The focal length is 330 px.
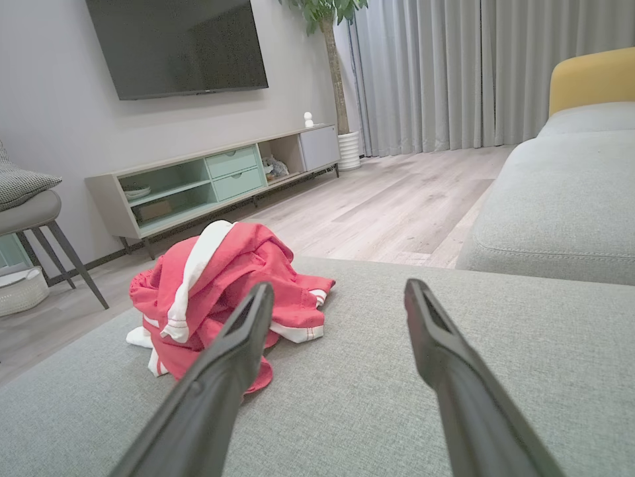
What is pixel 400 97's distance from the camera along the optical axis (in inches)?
141.68

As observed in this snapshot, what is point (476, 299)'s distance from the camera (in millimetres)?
325

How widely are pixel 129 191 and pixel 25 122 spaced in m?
0.567

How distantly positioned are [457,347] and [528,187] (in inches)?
30.14

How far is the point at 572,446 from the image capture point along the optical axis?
0.536ft

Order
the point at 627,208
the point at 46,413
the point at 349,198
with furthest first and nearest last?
the point at 349,198 → the point at 627,208 → the point at 46,413

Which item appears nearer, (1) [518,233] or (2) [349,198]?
(1) [518,233]

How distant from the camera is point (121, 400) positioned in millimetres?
299

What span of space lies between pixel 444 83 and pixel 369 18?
41.52 inches

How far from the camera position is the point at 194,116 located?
241.2 centimetres

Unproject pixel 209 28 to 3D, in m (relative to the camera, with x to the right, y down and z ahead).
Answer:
(-0.737, -1.434, 2.358)

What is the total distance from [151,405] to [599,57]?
289.1 cm

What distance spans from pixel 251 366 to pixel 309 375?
20.3 cm

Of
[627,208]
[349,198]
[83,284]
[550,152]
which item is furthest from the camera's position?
[349,198]

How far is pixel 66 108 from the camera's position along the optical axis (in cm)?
184.6

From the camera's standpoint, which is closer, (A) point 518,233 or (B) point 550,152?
(A) point 518,233

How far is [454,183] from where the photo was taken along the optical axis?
2.205 meters

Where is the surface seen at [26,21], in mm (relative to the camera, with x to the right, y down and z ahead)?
(-1455, -1084, 1695)

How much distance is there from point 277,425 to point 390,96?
3.908 m

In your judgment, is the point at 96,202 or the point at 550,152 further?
the point at 96,202

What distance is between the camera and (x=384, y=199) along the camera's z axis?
215.6 centimetres

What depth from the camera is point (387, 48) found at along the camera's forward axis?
3.505 m

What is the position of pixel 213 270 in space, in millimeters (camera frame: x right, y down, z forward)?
(-92, 29, 294)
